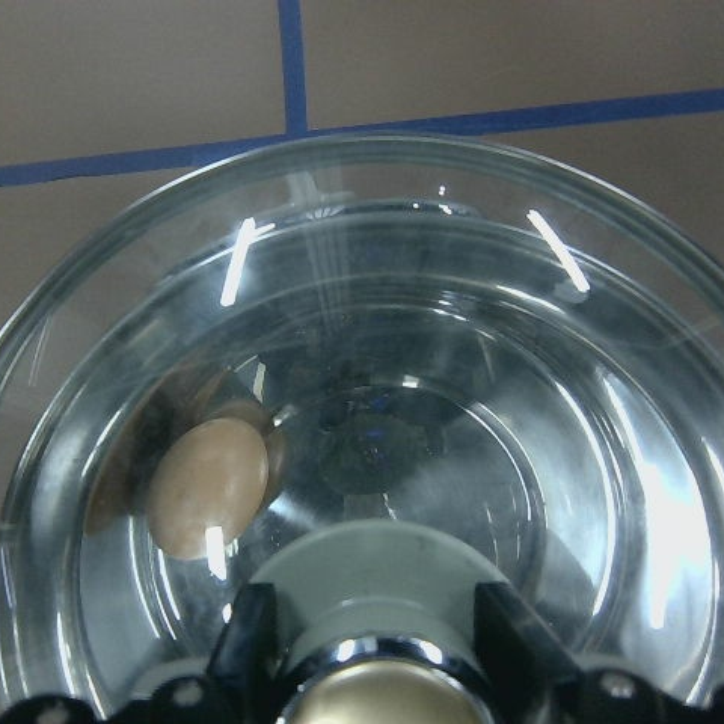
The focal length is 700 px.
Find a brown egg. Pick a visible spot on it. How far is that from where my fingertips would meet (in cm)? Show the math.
Where the fingertips would meet: at (374, 619), depth ≈ 16.0 cm
Brown egg: at (208, 481), depth ≈ 28.8 cm
Ahead = object depth - fingertip depth = 28.8 - 16.0 = 12.8 cm
Right of the fingertips ≈ -6.0 cm
Down from the fingertips ≈ -0.9 cm
Total distance = √(ahead² + right² + down²) = √(12.8² + (-6.0)² + (-0.9)²) = 14.2 cm
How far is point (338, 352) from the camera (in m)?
0.283
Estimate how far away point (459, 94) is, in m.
0.321
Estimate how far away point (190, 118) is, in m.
0.329
